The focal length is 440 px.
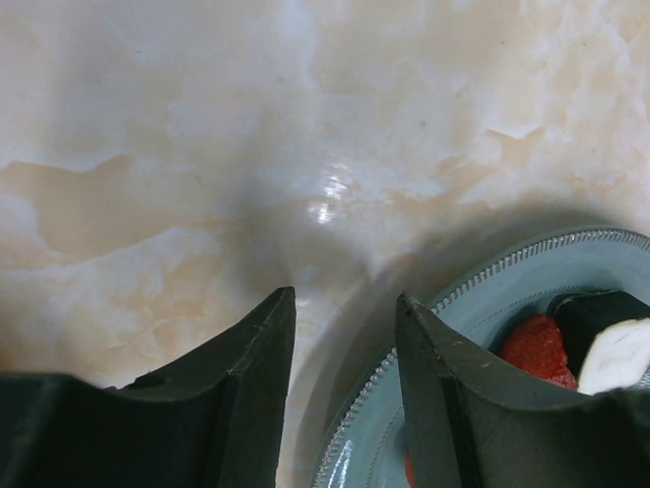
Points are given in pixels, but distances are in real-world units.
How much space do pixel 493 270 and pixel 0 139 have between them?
160mm

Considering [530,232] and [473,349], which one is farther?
[530,232]

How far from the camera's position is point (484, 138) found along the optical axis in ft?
0.527

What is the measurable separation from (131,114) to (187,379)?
79 millimetres

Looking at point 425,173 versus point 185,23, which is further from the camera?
point 425,173

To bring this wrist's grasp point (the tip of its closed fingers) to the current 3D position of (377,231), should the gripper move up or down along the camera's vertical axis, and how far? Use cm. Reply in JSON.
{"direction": "up", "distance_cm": 2.4}

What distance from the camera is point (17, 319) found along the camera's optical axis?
126 millimetres

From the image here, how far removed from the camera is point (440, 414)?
0.072 meters

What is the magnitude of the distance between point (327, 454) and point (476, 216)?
0.358 feet

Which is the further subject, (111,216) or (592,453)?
(111,216)

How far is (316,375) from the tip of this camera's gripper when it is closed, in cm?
3.7

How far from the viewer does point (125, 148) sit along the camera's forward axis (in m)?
0.122

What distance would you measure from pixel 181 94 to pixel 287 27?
3.6cm

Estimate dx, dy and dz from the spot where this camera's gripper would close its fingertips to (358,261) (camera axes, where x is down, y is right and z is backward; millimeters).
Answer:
(-13, 6, -9)

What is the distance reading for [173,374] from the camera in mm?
80

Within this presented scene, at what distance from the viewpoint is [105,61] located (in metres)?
0.114

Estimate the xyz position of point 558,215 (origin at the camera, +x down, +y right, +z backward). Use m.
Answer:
(-0.012, 0.100, -0.185)

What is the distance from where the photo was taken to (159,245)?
13.3cm

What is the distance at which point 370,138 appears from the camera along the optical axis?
0.145 m

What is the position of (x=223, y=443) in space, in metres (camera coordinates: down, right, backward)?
(0.029, -0.015, -0.065)

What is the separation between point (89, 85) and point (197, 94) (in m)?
0.027

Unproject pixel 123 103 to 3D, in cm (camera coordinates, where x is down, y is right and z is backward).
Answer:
(-3.8, -5.4, -11.8)

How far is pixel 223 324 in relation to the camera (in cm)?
14.8

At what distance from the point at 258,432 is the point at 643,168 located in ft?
0.672

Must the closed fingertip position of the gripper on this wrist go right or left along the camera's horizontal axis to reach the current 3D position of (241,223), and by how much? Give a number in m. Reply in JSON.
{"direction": "left", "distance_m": 0.032}

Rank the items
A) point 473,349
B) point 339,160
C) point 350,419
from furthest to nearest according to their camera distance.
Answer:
point 350,419, point 339,160, point 473,349

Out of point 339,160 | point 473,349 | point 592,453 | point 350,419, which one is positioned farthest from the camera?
point 350,419
